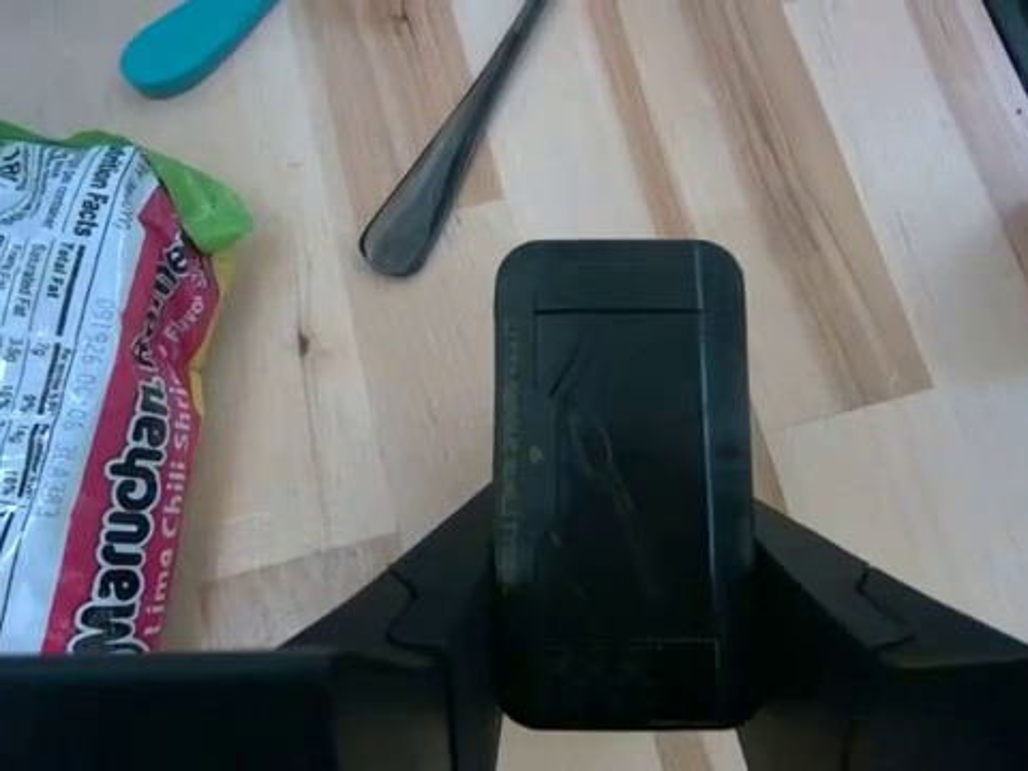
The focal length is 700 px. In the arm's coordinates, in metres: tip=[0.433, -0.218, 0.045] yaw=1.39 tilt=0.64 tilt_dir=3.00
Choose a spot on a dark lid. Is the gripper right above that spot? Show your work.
Dark lid: pixel (624, 429)
Spot straight below the gripper: (612, 513)
Error right in the image ≈ -0.001 m
Error up in the image ≈ 0.006 m
Image right, in the arm's axes = (cos(yaw), sin(yaw)) = (cos(1.39), sin(1.39)) = (0.180, 0.984)
Image up, in the arm's axes = (-sin(yaw), cos(yaw)) = (-0.984, 0.180)
Move = error right * image right + error up * image up = -0.001 * (0.180, 0.984) + 0.006 * (-0.984, 0.180) = (-0.006, 0.000) m
Target = tip + move = (0.433, -0.218) + (-0.006, 0.000) = (0.427, -0.218) m
Length of the move = sqrt((-0.006)^2 + 0.000^2) = 0.006 m
Lined up (within 0.02 m)? 0.006 < 0.02, so yes
